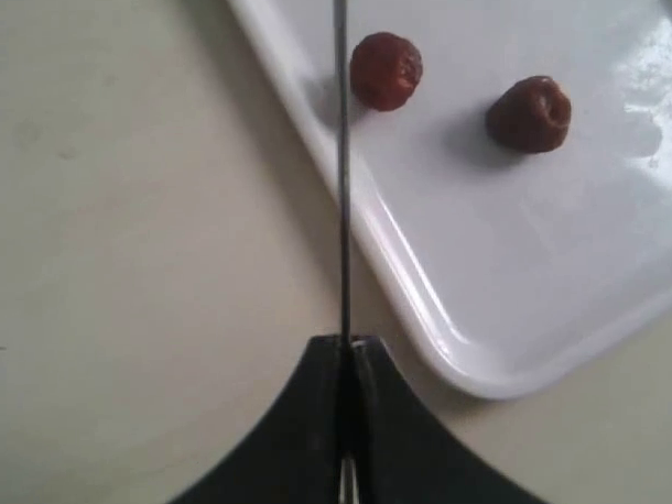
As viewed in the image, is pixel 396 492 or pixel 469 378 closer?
pixel 396 492

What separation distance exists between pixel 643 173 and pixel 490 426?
11.7cm

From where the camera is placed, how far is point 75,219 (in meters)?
0.18

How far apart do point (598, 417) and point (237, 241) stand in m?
0.14

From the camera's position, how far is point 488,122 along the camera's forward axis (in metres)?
0.21

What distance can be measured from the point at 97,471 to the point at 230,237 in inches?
3.21

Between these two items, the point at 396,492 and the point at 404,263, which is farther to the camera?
the point at 404,263

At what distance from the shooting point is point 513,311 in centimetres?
19.5

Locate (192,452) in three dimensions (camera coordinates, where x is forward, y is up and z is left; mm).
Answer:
(172, -62, 44)

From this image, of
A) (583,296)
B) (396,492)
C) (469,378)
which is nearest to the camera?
(396,492)

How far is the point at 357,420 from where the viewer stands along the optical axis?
9.6 cm

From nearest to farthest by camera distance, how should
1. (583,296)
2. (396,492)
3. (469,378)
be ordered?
(396,492), (469,378), (583,296)

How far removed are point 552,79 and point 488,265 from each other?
0.07m

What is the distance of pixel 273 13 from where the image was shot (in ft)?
0.67

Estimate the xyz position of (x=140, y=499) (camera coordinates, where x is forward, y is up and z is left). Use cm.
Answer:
(16.8, -7.4, 5.9)

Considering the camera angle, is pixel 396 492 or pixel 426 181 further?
pixel 426 181

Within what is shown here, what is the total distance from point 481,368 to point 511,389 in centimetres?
1.2

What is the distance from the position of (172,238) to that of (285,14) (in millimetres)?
96

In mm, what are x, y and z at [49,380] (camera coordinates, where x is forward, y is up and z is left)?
(170, -39, 88)

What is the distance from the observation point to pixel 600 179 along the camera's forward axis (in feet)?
0.69

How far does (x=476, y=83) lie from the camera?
21.2 centimetres

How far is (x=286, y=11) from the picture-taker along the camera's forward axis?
0.676ft

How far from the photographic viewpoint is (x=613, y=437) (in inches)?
7.60
